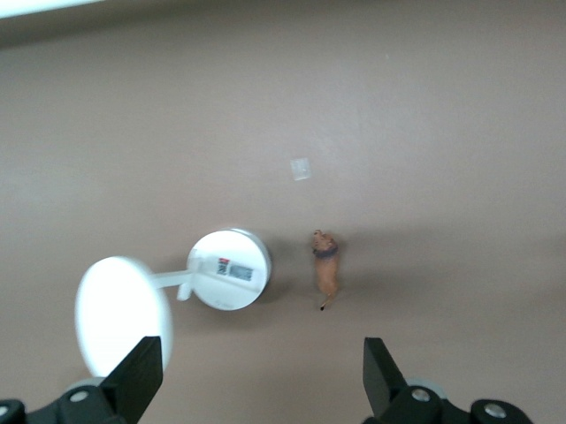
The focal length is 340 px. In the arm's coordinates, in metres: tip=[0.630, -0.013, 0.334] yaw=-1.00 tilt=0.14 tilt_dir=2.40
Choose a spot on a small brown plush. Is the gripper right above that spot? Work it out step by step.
Small brown plush: at (325, 247)
Spot straight below the gripper: (310, 228)
Error right in the image ≈ 0.022 m
Error up in the image ≈ -0.012 m
Image right, in the arm's axes = (cos(yaw), sin(yaw)) = (cos(-1.00), sin(-1.00)) = (0.540, -0.841)
Image up, in the arm's axes = (-sin(yaw), cos(yaw)) = (0.841, 0.540)
Move = error right · image right + error up · image up = 0.022 · (0.540, -0.841) + (-0.012) · (0.841, 0.540) = (0.002, -0.025) m
New position = tip + move = (0.630, -0.013) + (0.002, -0.025) = (0.632, -0.038) m
Length of the move = √(0.002² + (-0.025)²) = 0.025 m
Lined up (within 0.02 m)? 0.025 ≥ 0.02, so no
